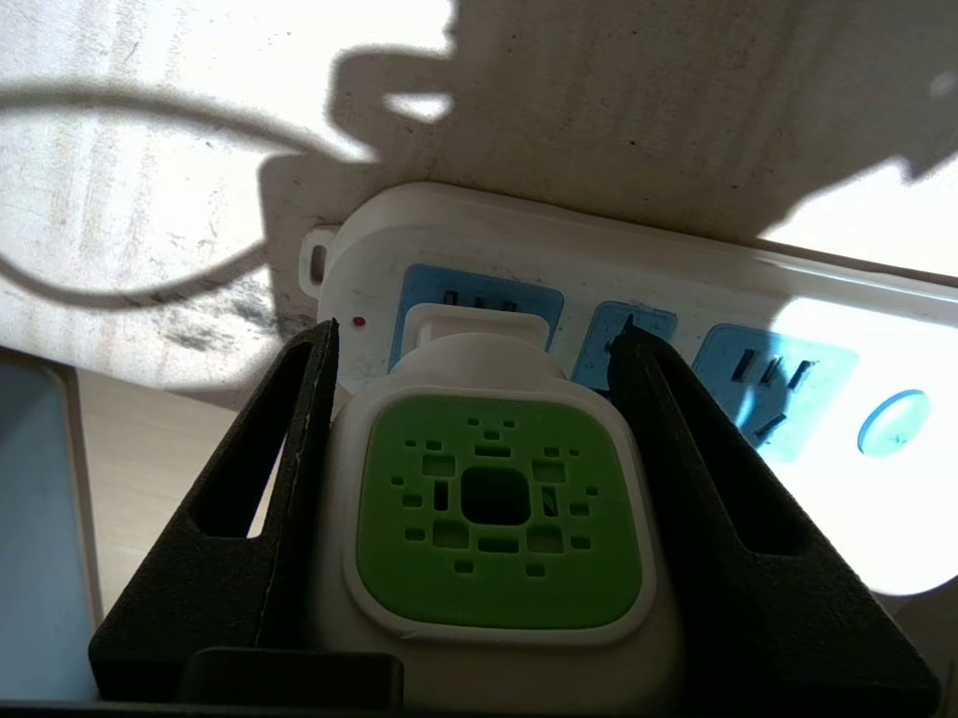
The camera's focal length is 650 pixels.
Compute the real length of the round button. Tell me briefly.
Judging from the image, the round button is about 20 mm long.
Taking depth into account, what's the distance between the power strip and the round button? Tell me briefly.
Going straight from the power strip to the round button covers 52 mm.
